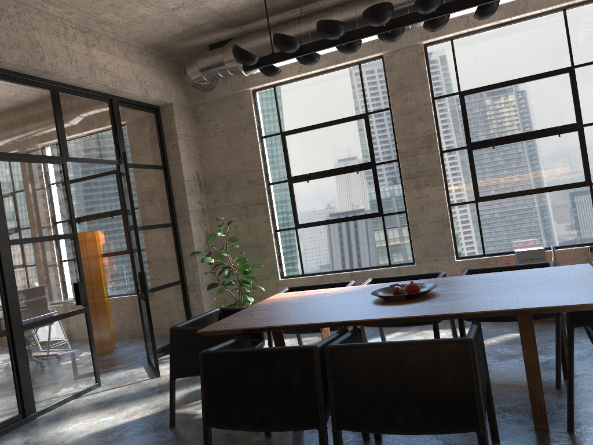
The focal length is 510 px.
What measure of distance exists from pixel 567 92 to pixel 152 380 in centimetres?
524

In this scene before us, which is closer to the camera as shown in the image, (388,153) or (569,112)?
(569,112)

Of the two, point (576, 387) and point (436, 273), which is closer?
point (576, 387)

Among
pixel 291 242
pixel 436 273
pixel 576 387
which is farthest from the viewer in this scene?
pixel 291 242

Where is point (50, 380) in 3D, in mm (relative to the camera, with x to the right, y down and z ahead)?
(-2244, 1446, 4688)

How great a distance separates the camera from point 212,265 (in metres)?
7.04

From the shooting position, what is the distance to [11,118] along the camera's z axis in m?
4.69

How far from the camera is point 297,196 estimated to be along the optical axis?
667cm

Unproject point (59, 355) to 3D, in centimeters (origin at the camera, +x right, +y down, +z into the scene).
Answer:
(-222, 125, 482)

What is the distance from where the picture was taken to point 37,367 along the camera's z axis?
15.0 ft

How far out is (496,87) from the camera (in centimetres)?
570

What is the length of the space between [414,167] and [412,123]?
507 millimetres

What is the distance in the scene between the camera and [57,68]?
497 cm

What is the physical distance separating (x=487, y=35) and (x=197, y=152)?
12.8 feet

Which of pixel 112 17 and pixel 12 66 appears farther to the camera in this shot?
pixel 112 17

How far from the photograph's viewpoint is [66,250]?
5069 mm

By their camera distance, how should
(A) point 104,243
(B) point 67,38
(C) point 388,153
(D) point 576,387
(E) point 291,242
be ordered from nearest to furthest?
1. (D) point 576,387
2. (B) point 67,38
3. (C) point 388,153
4. (E) point 291,242
5. (A) point 104,243

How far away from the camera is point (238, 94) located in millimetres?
6812

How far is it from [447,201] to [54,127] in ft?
14.1

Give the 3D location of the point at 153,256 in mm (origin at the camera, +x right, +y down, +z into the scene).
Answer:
(-1750, 414, 6270)

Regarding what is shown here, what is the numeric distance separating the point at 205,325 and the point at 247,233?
2.91 meters

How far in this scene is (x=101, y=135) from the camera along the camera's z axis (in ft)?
18.8

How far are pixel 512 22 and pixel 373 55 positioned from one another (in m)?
1.53
